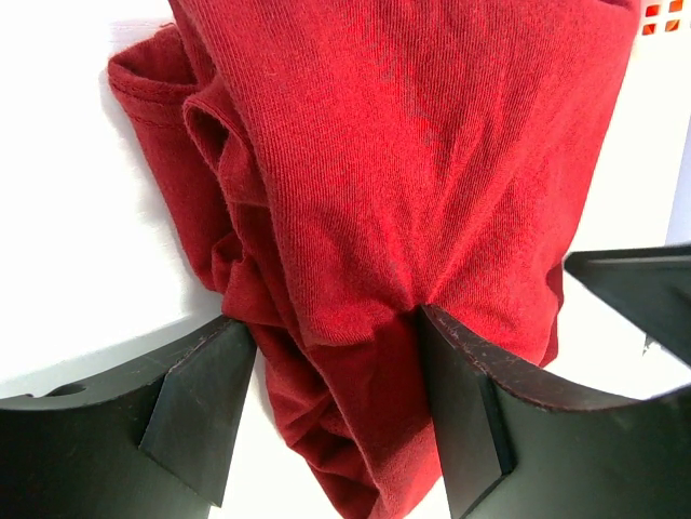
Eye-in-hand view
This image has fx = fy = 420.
Relative to pixel (38,412), pixel (58,253) is further back by 6.2 cm.
From the lens, pixel (529,23) is about 11.5 cm away.
Pixel (340,463) appears at a camera distance of 14.9 cm.
In this photo, of pixel (518,323) and pixel (217,486), the more distant one is pixel (518,323).
The estimated depth of pixel (303,37) from the camera is 9.1 cm.
From pixel (303,37) to pixel (529,23) it is 6.7 cm.
A string stretched from pixel (518,323) to pixel (38,412) would measure 15.5 cm.
Straight-line distance, pixel (217,486) to pixel (340,463): 5.2 cm.
